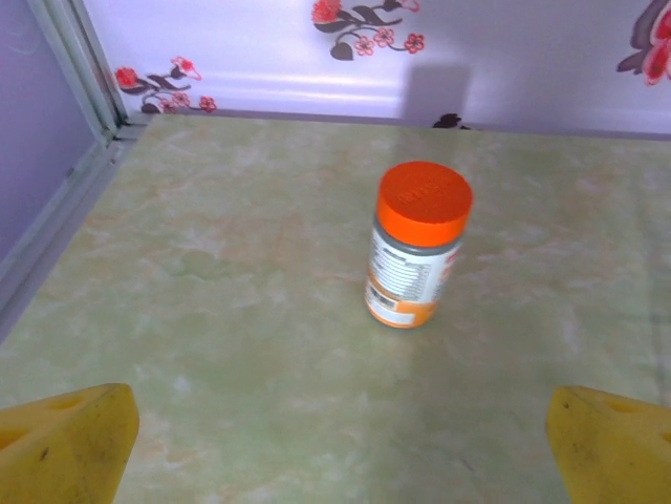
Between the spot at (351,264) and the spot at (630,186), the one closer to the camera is the spot at (351,264).
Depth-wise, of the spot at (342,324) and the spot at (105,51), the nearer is the spot at (342,324).
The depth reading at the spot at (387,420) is 250 mm.
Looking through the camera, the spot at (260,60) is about 443 mm away.
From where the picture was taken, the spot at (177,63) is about 454 mm away.
